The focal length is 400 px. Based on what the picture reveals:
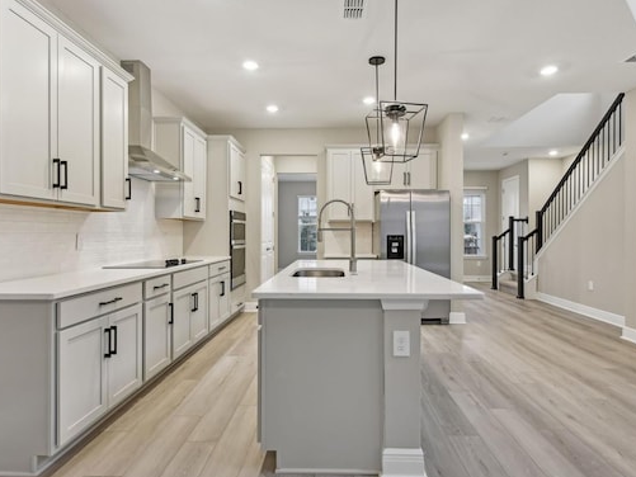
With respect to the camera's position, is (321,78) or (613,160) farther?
(613,160)

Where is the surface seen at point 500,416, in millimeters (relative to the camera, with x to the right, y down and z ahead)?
(1158, 1125, 2510)

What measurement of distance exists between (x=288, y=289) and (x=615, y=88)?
175 inches

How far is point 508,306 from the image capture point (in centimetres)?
614

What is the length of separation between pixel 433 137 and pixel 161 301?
447 cm

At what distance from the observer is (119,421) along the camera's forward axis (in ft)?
8.32

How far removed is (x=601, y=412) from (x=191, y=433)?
8.43 feet

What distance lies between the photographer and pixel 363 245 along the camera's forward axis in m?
5.92

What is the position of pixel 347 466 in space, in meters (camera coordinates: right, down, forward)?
(0.14, 1.11, 1.96)

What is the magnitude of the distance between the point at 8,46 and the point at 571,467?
3469 millimetres

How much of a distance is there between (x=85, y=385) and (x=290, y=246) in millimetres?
7762

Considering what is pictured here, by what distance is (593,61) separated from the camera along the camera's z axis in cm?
351

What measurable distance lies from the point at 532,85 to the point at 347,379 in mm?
3812

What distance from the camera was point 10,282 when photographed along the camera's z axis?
234 cm

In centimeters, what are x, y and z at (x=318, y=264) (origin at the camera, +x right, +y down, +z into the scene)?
(0, 22, 343)

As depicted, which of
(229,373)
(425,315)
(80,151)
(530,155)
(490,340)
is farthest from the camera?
(530,155)

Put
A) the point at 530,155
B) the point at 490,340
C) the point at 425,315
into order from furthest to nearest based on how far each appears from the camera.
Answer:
1. the point at 530,155
2. the point at 425,315
3. the point at 490,340

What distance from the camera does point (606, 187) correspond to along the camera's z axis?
512 cm

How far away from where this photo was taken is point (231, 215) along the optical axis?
17.1 ft

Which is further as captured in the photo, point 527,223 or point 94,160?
point 527,223

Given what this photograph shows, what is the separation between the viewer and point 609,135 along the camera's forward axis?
17.7ft

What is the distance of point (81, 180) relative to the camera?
8.39ft

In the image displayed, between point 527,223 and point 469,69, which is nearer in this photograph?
point 469,69
